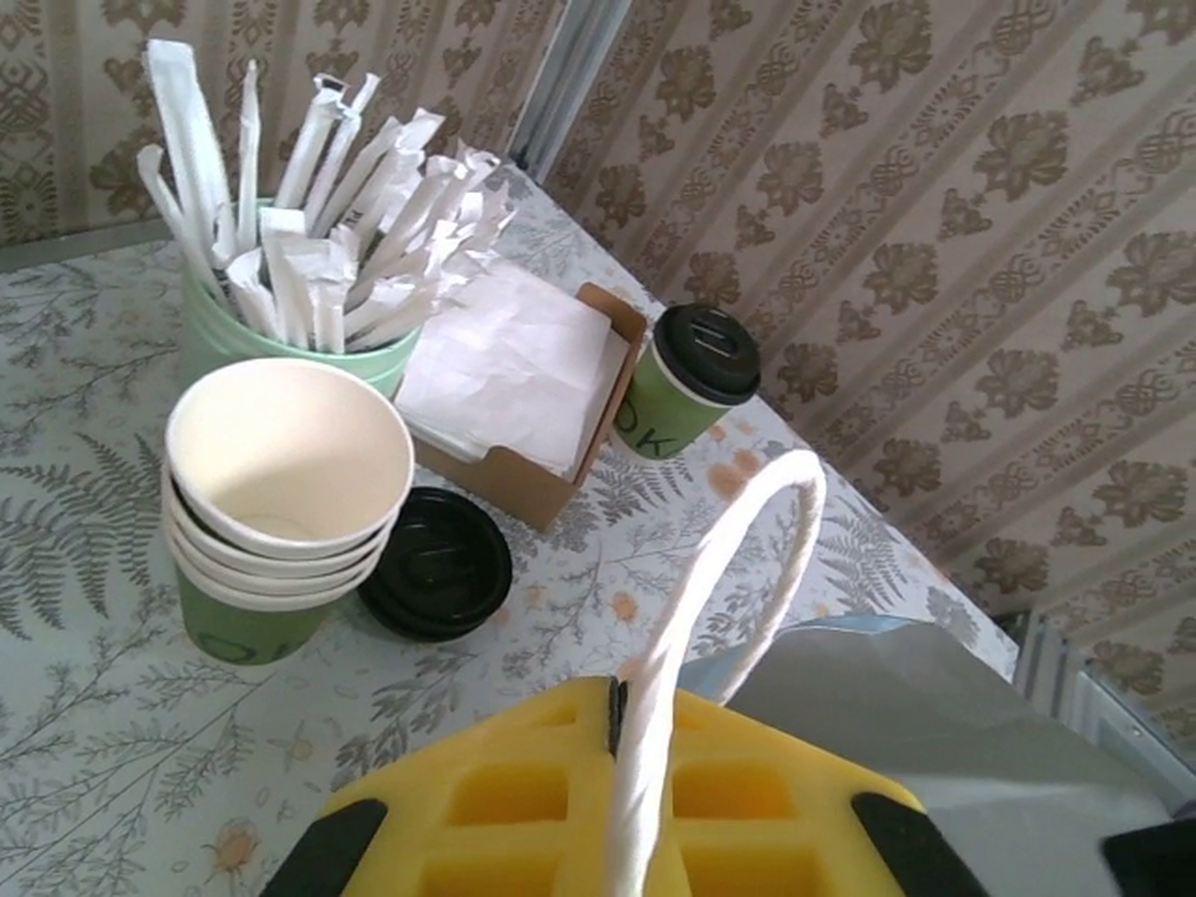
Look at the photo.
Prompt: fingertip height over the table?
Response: 31.4 cm

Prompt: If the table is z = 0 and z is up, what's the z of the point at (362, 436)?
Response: 13.9 cm

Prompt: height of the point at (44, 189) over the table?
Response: 2.0 cm

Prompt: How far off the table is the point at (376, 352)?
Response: 15.6 cm

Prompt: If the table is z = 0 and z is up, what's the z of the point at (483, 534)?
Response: 3.2 cm

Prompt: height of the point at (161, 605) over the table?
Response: 0.0 cm

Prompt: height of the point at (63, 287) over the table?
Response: 0.0 cm

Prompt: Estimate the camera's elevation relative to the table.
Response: 39.6 cm

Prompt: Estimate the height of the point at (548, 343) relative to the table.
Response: 4.1 cm

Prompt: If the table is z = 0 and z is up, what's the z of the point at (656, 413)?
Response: 6.0 cm

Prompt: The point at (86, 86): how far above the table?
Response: 9.0 cm

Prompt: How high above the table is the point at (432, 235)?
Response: 22.0 cm

